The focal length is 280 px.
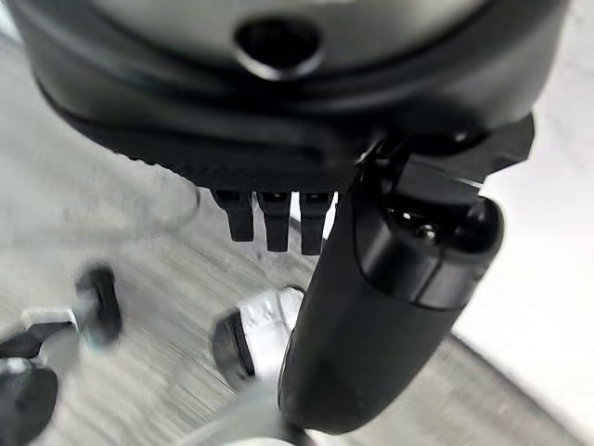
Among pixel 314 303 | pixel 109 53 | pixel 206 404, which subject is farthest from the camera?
pixel 206 404

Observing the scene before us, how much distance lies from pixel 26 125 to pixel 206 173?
0.97 metres

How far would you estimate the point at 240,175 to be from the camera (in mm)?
69

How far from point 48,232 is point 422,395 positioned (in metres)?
0.93

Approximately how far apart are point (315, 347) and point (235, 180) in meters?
0.05

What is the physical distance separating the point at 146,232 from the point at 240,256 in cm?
22.8

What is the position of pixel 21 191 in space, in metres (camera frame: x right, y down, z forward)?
(-0.704, -0.100, 0.678)

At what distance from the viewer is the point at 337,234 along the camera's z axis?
0.214ft

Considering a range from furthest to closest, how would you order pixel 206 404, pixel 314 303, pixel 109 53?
1. pixel 206 404
2. pixel 314 303
3. pixel 109 53

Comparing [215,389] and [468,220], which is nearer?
[468,220]

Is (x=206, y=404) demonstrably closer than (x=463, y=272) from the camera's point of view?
No

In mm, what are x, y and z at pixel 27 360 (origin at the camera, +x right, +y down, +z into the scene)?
(-387, 174, 377)

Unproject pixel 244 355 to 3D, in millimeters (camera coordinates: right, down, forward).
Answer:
(-78, 145, 332)

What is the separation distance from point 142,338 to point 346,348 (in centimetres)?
69.9

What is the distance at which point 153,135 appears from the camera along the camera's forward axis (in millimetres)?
54

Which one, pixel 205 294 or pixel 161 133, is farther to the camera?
pixel 205 294

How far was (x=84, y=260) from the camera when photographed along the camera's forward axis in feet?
2.10

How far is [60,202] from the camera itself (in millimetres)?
661

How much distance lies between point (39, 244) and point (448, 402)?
38.97 inches

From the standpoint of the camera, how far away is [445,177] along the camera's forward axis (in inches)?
2.19

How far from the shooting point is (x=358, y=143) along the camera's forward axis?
2.21 inches

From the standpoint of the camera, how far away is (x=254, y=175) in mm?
68

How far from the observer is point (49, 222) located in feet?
2.16
